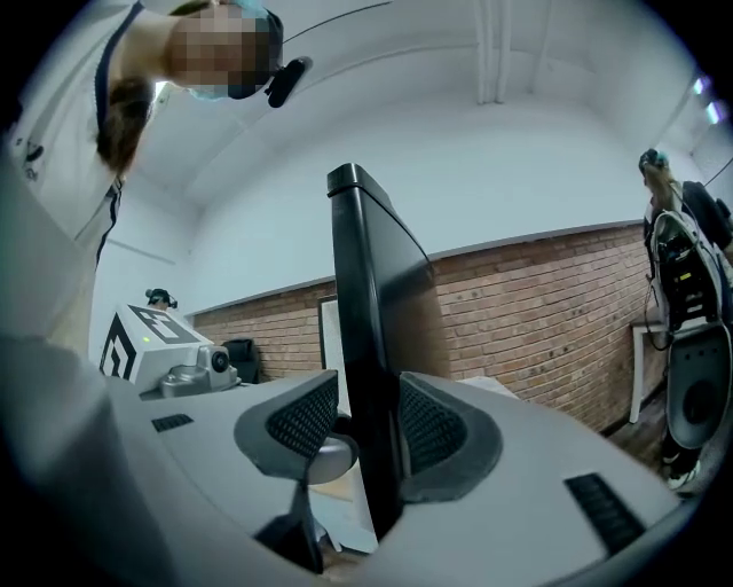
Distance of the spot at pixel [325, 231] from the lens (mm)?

1080 mm

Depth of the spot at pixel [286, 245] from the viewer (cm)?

116.7 cm

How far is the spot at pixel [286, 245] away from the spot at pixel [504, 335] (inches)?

58.2 in

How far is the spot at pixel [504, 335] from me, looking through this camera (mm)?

765 mm

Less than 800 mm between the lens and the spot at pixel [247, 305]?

no

